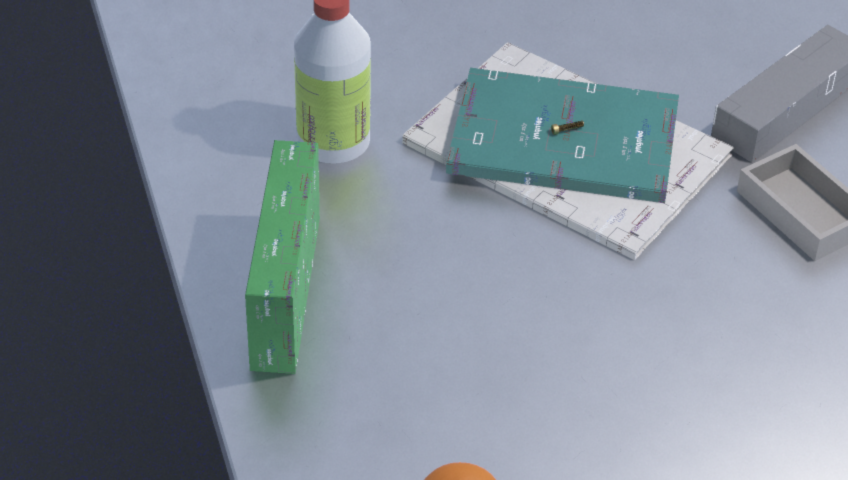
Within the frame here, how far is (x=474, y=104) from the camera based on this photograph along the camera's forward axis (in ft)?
5.541

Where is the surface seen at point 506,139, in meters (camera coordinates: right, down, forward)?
(0.072, -0.087, 1.656)

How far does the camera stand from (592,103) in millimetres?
1693

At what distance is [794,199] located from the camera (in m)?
1.640

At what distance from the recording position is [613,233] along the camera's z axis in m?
1.595

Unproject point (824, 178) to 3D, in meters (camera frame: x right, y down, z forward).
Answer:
(0.343, -0.053, 1.634)

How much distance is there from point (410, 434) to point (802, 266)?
1.230ft

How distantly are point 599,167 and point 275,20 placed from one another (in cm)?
36.8

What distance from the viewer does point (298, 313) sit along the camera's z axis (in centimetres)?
148.0

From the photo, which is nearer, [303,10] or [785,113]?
[785,113]

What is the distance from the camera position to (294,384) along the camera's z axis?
148.1cm

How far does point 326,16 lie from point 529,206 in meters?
0.238

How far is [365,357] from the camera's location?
1503mm

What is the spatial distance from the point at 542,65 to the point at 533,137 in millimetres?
117

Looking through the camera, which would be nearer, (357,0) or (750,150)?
(750,150)

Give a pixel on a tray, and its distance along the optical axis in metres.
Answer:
(799,200), 1.639 metres

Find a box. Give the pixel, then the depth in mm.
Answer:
(784, 95), 1683 mm

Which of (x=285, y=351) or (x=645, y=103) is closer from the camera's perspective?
(x=285, y=351)

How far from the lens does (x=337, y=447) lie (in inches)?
56.59
